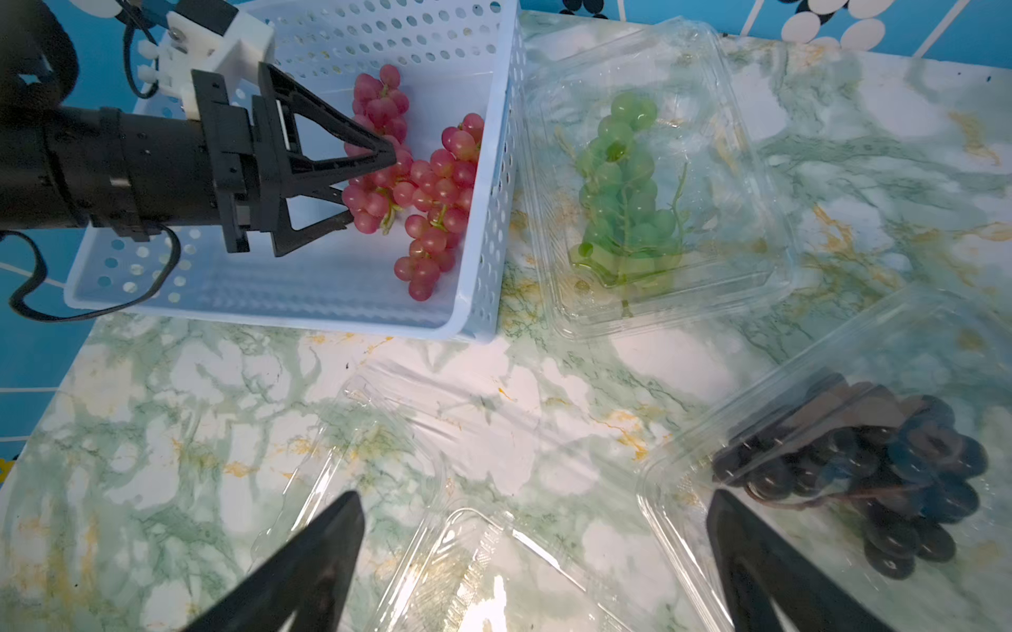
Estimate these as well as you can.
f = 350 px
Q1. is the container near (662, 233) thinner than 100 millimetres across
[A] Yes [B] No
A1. [B] No

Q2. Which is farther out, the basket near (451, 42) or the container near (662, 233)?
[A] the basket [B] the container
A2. [A] the basket

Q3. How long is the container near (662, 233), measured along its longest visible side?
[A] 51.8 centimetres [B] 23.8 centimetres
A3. [B] 23.8 centimetres

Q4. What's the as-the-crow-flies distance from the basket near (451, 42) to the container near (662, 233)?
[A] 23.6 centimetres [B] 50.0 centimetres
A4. [A] 23.6 centimetres

